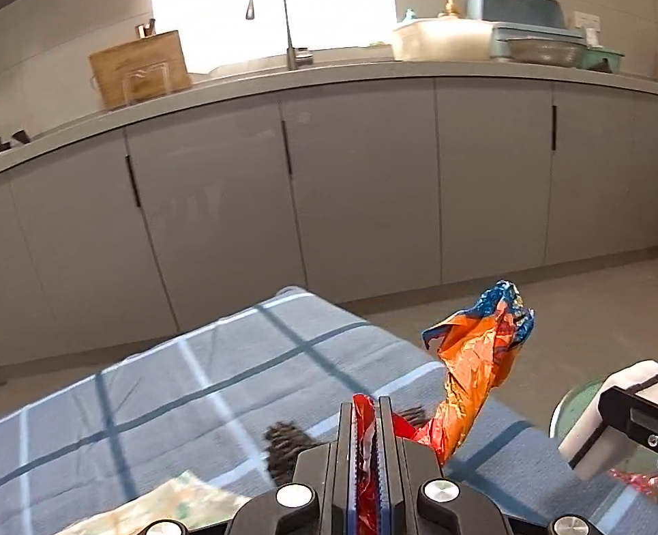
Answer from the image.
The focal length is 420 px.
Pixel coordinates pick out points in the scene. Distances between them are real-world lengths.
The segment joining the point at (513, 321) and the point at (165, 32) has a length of 1.547 m.
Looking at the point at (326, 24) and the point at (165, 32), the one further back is the point at (326, 24).
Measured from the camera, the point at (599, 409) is 0.159 m away.
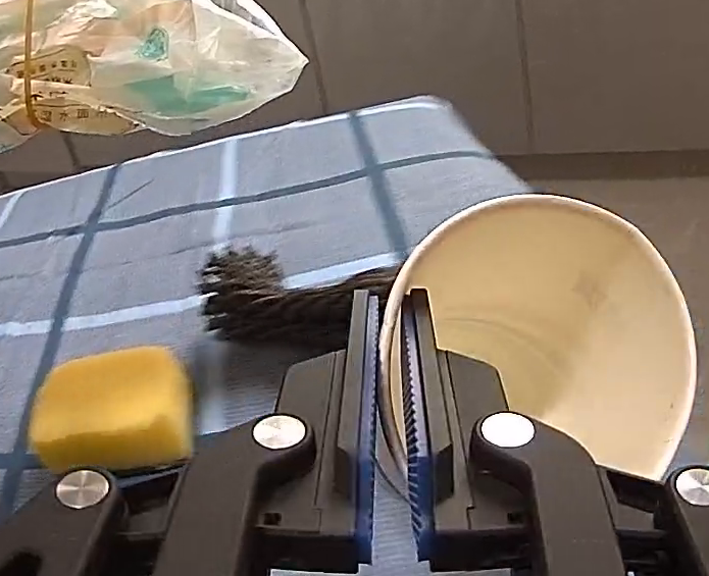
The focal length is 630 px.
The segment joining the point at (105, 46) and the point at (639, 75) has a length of 1.102 m.
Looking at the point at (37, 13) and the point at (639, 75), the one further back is the point at (639, 75).
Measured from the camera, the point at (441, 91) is 1.191 m away.
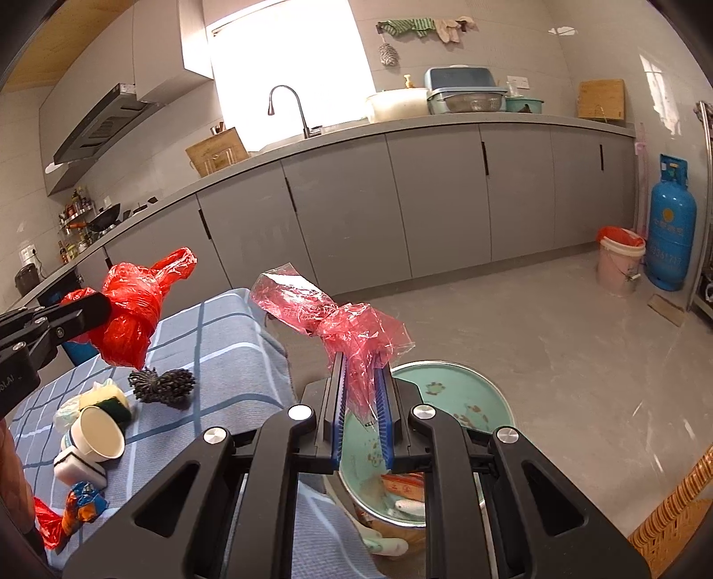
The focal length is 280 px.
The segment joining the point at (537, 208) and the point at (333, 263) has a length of 1.016 m.
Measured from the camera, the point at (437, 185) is 1.040 m away.
